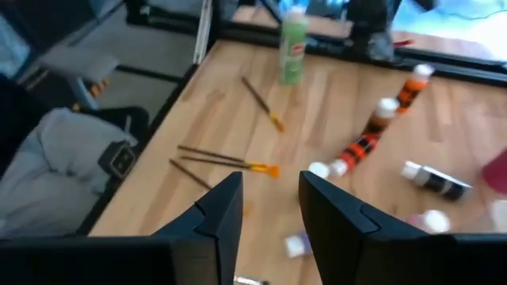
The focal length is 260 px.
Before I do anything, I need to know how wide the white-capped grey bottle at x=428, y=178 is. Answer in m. 0.032
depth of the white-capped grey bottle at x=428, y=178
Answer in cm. 40.7
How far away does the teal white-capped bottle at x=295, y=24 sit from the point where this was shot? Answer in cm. 47.7
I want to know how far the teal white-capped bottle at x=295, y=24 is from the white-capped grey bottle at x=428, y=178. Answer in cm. 34.9
